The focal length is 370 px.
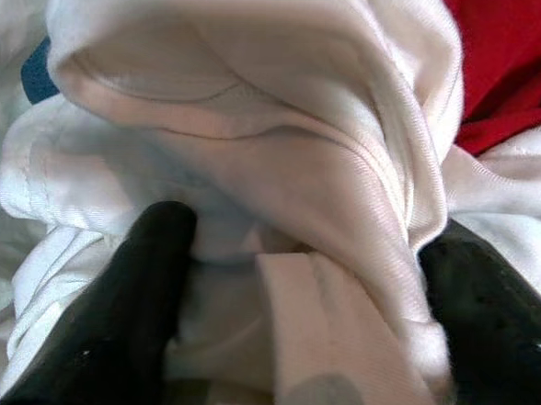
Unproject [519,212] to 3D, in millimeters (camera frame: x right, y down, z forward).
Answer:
(63, 3, 95)

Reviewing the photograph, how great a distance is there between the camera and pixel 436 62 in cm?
7.4

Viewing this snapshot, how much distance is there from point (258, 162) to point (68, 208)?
0.197ft

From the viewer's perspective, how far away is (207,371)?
6.6 cm

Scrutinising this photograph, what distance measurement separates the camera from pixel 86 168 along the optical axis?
10.0 centimetres

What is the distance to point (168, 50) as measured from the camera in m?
0.072

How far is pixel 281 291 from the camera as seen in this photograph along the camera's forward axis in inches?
2.41

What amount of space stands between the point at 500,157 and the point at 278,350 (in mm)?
84

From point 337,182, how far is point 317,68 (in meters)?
0.021

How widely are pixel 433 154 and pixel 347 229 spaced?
0.023m

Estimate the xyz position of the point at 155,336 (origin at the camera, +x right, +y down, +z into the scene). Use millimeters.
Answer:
(-20, 24, 66)

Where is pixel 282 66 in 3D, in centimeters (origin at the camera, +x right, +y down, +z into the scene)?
(0.2, -2.6, 7.0)

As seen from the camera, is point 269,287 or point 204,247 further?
point 204,247

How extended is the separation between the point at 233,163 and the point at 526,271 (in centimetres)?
7.3

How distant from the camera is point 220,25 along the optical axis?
6.7 centimetres

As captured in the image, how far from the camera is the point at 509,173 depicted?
0.098 metres

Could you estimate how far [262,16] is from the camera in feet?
0.211

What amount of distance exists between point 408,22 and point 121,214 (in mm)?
82

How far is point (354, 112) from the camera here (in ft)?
0.222
